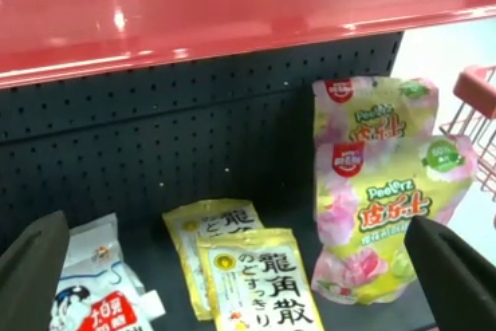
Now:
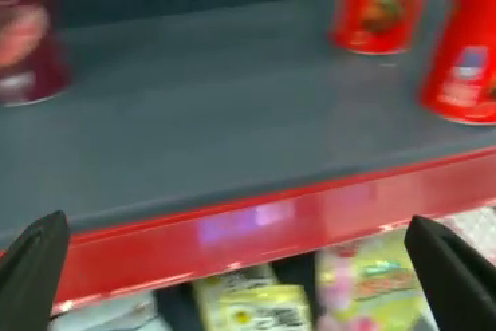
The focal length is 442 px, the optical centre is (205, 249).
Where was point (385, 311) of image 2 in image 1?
[392, 246]
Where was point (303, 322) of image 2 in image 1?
[295, 267]
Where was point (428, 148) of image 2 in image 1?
out of view
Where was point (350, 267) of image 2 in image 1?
[352, 188]
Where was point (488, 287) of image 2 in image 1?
on the gripper
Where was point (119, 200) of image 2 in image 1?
out of view
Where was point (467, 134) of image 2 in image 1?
out of view
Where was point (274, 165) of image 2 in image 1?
out of view
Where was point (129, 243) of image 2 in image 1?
out of view
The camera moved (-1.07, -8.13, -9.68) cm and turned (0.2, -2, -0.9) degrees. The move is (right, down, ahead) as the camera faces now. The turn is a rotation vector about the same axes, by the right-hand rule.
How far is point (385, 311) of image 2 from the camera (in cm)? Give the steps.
Same point in image 1: (392, 246)
Lens distortion: small
With the camera's turn undone = (392, 246) rotated by (-0.2, 2, 0.9) degrees = (410, 251)
Disparity in y = 251 - 311 = -60 px
Pixels from centre = 251 - 249 = 2 px
Depth = (focal length · move down - pixels from centre · move ahead) / disparity = (442 · (-8.13) - 2 · (-9.68)) / (-60) = (-3593.46 - (-19.36)) / (-60) = -3574.1 / (-60) = 59.6 cm
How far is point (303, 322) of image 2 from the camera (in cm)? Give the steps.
Same point in image 1: (295, 267)
Lens distortion: small
With the camera's turn undone = (295, 267) rotated by (-0.2, 2, 0.9) degrees = (311, 270)
Disparity in y = 270 - 322 = -52 px
Pixels from centre = 270 - 249 = 21 px
Depth = (focal length · move down - pixels from centre · move ahead) / disparity = (442 · (-8.13) - 21 · (-9.68)) / (-52) = (-3593.46 - (-203.28)) / (-52) = -3390.18 / (-52) = 65.2 cm
